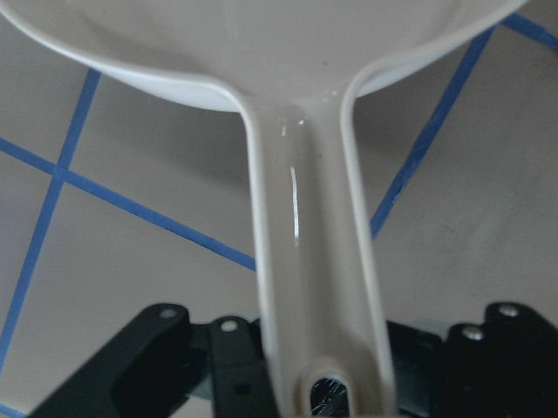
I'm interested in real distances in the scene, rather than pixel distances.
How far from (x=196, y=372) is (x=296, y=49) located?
147mm

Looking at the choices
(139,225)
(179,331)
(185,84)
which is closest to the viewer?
(179,331)

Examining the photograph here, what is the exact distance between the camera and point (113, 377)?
0.088 m

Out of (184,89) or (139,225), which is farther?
(139,225)

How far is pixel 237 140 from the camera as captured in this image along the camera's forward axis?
0.308 meters

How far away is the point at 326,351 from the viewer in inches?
4.79

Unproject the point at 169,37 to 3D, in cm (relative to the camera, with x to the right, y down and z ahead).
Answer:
(-5.7, -8.3, 19.7)

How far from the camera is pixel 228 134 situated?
0.307 metres

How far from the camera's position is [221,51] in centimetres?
19.6

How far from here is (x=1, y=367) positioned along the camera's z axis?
0.361m

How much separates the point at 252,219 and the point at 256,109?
0.172 metres

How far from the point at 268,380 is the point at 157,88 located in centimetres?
11.4

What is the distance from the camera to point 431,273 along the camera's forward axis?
12.86 inches

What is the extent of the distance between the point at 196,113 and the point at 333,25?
143 millimetres

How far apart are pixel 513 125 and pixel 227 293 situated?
0.255m

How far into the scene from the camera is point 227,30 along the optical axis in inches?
7.79

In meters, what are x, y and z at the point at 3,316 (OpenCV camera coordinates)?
(-0.244, 0.094, 0.351)

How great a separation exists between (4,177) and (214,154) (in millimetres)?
170

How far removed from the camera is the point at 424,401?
10.7 centimetres

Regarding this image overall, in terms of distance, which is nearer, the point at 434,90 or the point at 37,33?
the point at 37,33

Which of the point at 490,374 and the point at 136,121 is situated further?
the point at 136,121

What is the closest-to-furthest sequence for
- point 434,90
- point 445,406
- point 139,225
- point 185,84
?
point 445,406, point 185,84, point 434,90, point 139,225

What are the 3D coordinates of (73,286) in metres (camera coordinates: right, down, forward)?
(-0.178, 0.066, 0.341)
